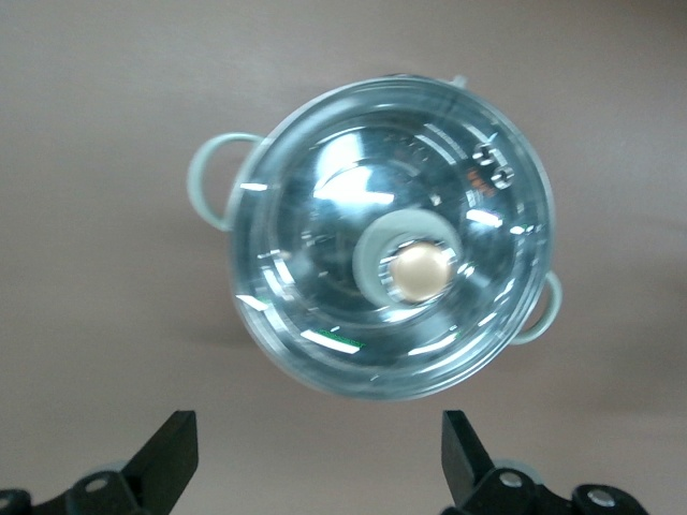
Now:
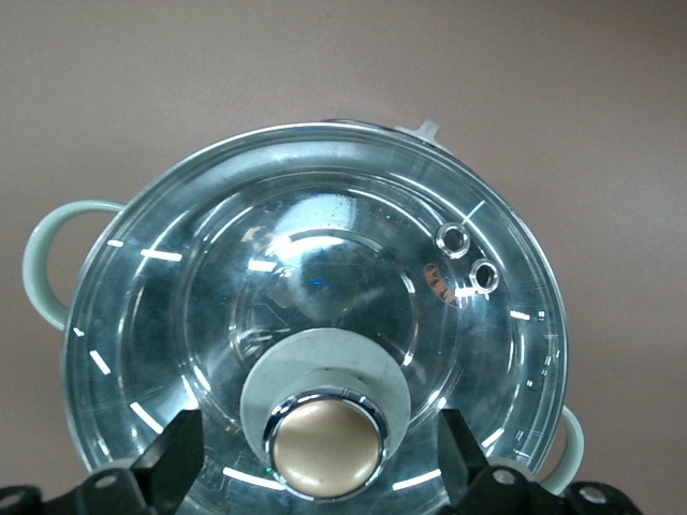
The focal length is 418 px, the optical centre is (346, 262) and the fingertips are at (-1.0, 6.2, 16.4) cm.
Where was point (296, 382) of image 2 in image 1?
[393, 241]
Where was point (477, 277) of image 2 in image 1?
[498, 177]
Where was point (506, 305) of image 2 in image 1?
[514, 196]
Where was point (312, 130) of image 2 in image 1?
[384, 83]
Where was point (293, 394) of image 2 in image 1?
[393, 247]
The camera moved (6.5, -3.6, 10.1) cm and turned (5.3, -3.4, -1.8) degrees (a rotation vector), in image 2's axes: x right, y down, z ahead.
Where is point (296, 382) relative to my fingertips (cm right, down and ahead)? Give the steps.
Match in image 1: (393, 241)
Lens distortion: small
With the camera's turn undone = (393, 241) rotated by (-5.3, 3.4, 1.8) degrees = (418, 282)
Parallax in x = 418 - 296 = 122 px
Pixels from centre = 418 - 346 = 72 px
Depth = (focal length × move right - pixels from centre × move ahead) / parallax = (418 × 6.5 - 72 × 10.1) / 122 = (2717 - 727.2) / 122 = 1989.8 / 122 = 16.3 cm
Right of the camera = (x - centre x) × depth / focal length = (296 - 346) × 16.3 / 418 = -1.9 cm
Down from the camera = (y - centre y) × depth / focal length = (382 - 262) × 16.3 / 418 = 4.7 cm
Offset = (right, down, depth) - fingertips = (-1.9, 4.7, 16.3) - (-1.0, 6.2, 16.4) = (-0.9, -1.5, -0.1) cm
Between the fingers? maybe
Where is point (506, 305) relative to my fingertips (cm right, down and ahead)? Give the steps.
Match in image 1: (514, 196)
Lens distortion: small
With the camera's turn undone = (514, 196) rotated by (-5.3, 3.4, 1.8) degrees = (543, 240)
Parallax in y = 240 - 305 = -65 px
Pixels from centre = 240 - 262 = -22 px
Depth = (focal length × move down - pixels from centre × move ahead) / parallax = (418 × (-3.6) - (-22) × 10.1) / (-65) = (-1504.8 - (-222.2)) / (-65) = -1282.6 / (-65) = 19.7 cm
Right of the camera = (x - centre x) × depth / focal length = (506 - 346) × 19.7 / 418 = 7.5 cm
Down from the camera = (y - centre y) × depth / focal length = (305 - 262) × 19.7 / 418 = 2.0 cm
Offset = (right, down, depth) - fingertips = (7.5, 2.0, 19.7) - (-1.0, 6.2, 16.4) = (8.5, -4.2, 3.3) cm
Between the fingers? no
